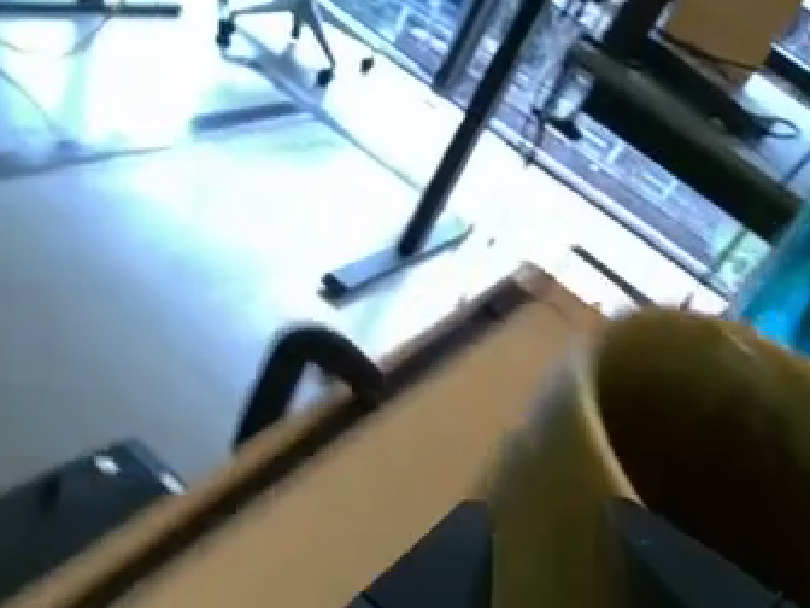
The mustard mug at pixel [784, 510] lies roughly 0.07 meters from the fingertips.
